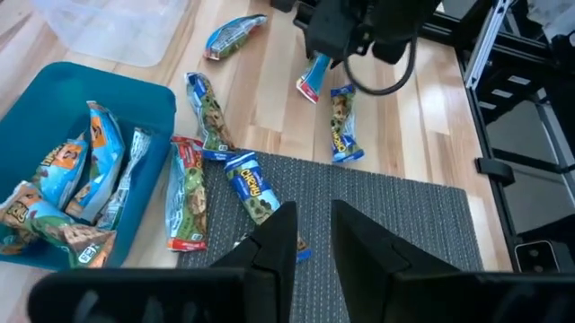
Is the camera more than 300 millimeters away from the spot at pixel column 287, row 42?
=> yep
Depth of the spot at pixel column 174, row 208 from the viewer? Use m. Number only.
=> 0.296
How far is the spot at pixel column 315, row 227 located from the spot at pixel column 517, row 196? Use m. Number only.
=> 0.341
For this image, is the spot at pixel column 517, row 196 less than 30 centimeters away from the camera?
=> nope
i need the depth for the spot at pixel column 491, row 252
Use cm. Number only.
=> 37.4
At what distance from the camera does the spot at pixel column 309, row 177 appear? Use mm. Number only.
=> 366
